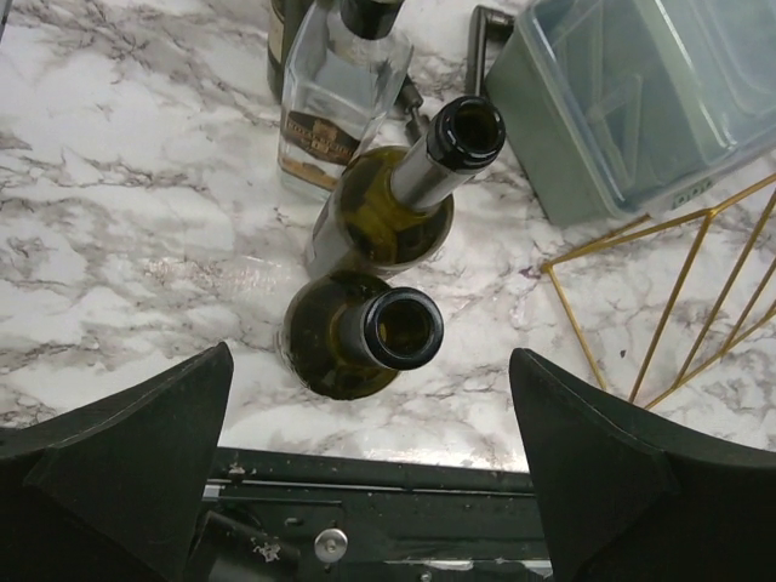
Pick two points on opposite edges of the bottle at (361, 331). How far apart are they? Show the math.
Physical span ~ 6.8 cm
Edges: (341, 399), (378, 279)
Span in the image = sqrt((378 - 341)**2 + (399 - 279)**2) = 126 px
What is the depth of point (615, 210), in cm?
41.8
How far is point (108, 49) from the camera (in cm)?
41.9
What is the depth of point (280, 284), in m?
0.441
